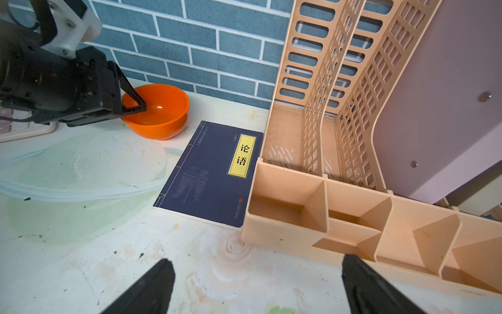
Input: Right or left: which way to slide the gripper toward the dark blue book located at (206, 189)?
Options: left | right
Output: left
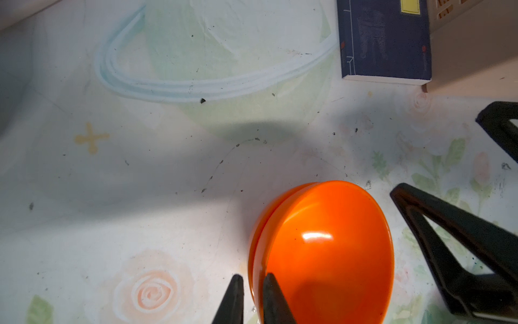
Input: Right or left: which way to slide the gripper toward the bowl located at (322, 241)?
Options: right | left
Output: right
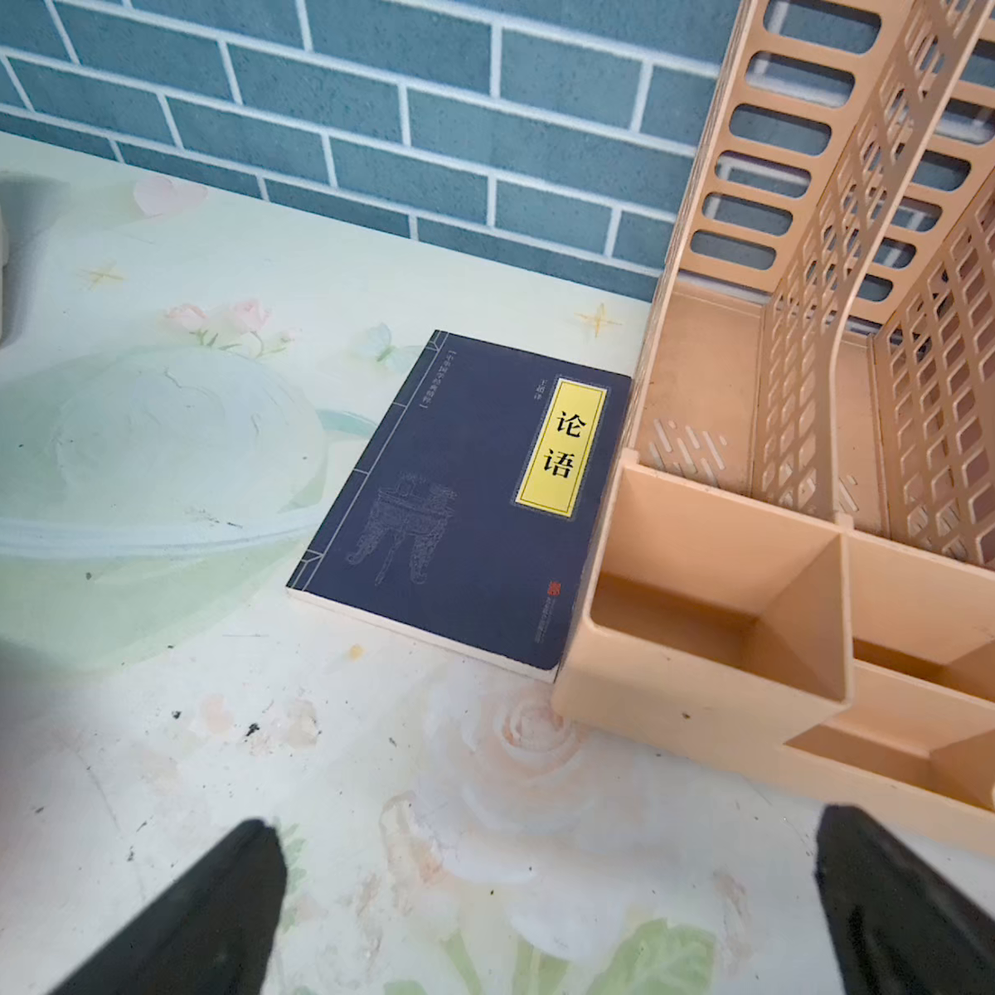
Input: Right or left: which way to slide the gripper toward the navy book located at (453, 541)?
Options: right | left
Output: left
